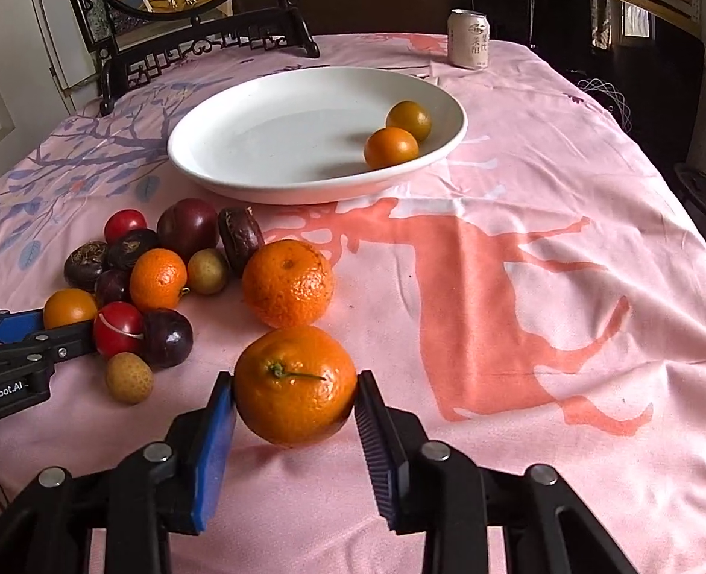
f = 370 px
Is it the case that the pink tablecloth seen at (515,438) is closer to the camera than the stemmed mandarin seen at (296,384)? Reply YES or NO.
NO
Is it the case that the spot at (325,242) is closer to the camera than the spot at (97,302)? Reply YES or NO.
NO
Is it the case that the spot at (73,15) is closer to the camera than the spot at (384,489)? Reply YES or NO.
NO
